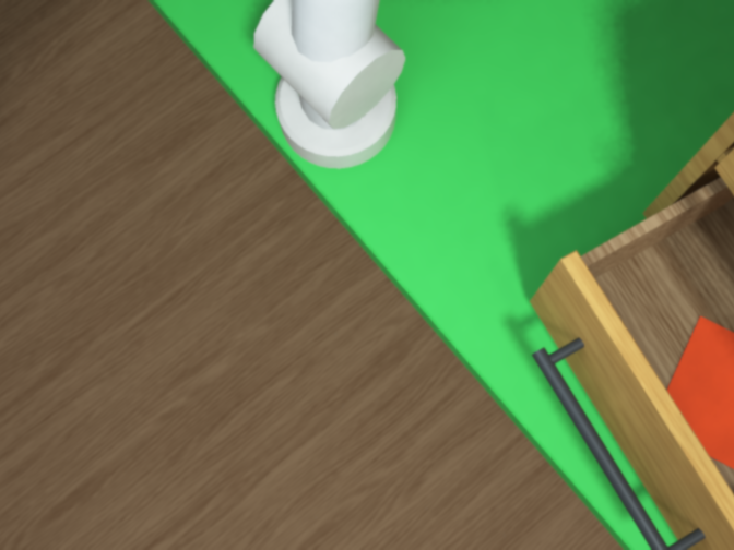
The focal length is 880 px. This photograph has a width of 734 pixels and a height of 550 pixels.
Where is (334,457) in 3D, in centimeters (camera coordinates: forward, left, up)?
(141.2, 5.2, -29.4)

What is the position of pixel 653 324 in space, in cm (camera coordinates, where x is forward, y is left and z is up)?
(68.3, -22.5, -3.9)

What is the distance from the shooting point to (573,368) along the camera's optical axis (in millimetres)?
670

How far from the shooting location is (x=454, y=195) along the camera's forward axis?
0.729m

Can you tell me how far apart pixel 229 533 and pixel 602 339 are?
0.968 metres

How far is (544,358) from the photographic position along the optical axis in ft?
1.998

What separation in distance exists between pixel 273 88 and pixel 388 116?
11.2 cm

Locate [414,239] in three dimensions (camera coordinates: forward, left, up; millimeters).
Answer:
(721, -39, 29)

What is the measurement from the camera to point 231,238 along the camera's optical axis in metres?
1.505

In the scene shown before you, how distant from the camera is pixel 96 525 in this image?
1395mm

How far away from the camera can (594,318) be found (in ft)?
1.845

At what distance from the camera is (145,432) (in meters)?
1.429

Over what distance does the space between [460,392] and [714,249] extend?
776 mm

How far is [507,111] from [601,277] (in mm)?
165

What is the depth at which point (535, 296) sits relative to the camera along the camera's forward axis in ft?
2.186

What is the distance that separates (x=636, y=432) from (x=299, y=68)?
34.6 centimetres

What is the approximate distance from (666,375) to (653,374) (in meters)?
0.140

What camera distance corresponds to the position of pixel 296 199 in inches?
59.81
